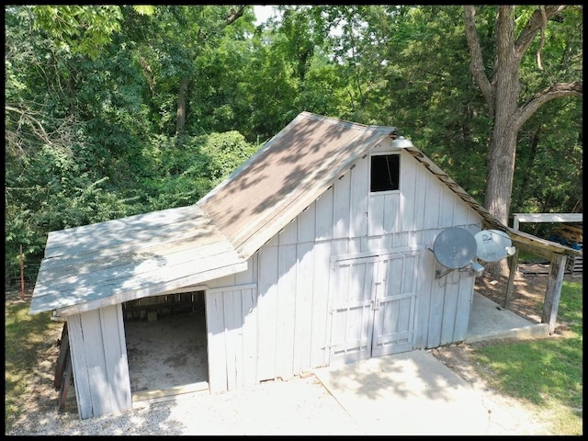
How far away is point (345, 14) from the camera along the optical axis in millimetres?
24609

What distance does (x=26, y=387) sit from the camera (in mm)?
8883

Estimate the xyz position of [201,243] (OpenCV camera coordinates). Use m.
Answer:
(-1.84, 0.47, 9.49)

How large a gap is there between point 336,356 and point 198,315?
4174 mm

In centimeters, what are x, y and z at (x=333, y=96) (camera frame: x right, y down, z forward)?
(223, -691, 2666)

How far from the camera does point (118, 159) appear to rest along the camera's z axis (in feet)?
59.0

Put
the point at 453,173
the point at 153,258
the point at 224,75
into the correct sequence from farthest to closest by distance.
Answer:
the point at 224,75, the point at 453,173, the point at 153,258

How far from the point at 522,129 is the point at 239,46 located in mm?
15118

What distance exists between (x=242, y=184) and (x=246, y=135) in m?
15.3

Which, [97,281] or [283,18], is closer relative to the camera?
[97,281]

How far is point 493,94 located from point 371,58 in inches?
220

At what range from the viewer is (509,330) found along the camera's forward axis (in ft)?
36.2

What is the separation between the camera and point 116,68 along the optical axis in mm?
15703

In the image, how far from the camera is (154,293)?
770cm

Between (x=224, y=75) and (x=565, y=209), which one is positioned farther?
(x=224, y=75)

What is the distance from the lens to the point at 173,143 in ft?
69.6

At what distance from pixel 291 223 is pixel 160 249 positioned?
9.42 feet

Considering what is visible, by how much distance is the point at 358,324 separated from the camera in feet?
31.5

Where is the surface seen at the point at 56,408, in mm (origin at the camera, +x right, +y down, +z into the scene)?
(-4096, 3240, 8227)

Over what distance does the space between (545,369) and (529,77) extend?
9807 mm

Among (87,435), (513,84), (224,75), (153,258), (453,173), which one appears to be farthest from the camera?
(224,75)

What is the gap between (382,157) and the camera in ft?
30.0

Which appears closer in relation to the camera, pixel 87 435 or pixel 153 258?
pixel 87 435
